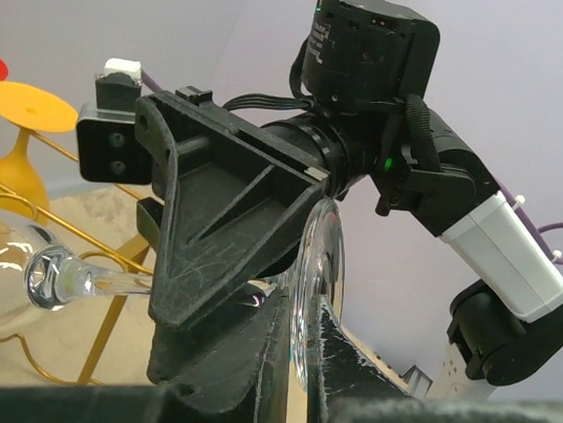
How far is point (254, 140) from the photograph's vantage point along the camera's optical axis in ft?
0.672

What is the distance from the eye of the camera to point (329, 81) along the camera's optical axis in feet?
0.815

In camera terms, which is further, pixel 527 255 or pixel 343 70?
pixel 527 255

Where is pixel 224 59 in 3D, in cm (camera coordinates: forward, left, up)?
(100.4, 12.0, 32.9)

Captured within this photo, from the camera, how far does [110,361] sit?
63.3 centimetres

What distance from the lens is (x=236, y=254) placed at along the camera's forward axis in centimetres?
16.3

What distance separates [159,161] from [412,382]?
844 mm

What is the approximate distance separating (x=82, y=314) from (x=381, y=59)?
59.9 cm

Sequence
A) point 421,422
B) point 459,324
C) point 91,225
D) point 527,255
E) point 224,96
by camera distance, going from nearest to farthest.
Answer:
point 421,422
point 527,255
point 459,324
point 91,225
point 224,96

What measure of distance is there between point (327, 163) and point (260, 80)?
0.764 meters

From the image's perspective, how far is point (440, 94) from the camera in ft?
2.555

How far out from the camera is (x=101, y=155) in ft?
0.860

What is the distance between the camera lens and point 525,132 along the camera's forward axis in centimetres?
71.8

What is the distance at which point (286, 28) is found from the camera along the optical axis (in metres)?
0.913

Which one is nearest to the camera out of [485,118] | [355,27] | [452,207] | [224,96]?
[355,27]

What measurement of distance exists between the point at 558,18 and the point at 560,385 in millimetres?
638

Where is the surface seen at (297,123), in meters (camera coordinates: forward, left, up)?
(0.257, -0.010, 0.050)

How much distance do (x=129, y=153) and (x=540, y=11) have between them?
2.283ft

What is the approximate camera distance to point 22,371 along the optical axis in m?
0.572

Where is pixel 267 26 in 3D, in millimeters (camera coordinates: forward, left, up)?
(933, 25, 374)

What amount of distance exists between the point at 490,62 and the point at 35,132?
66.7 centimetres

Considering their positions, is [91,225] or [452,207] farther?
[91,225]

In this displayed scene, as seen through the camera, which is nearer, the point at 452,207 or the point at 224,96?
the point at 452,207
